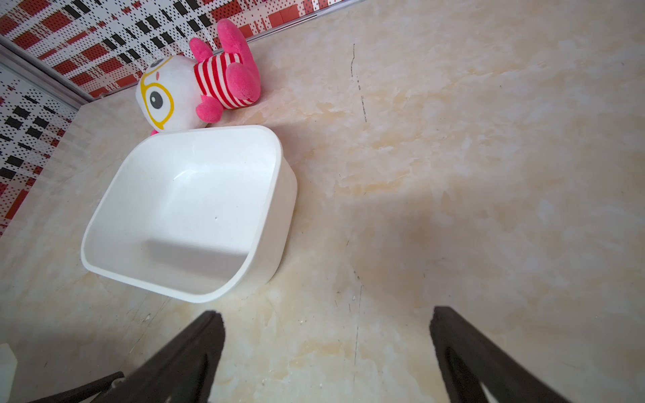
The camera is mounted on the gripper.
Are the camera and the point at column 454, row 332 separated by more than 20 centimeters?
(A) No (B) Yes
(A) No
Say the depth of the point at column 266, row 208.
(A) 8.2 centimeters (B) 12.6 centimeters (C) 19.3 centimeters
(C) 19.3 centimeters
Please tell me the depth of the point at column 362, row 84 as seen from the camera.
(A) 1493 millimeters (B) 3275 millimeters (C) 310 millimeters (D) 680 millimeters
(C) 310 millimeters
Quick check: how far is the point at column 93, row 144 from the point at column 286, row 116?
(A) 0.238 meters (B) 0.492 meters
(B) 0.492 meters
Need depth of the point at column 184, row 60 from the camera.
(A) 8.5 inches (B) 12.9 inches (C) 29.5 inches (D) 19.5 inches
(B) 12.9 inches
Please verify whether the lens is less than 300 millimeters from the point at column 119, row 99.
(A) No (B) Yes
(A) No
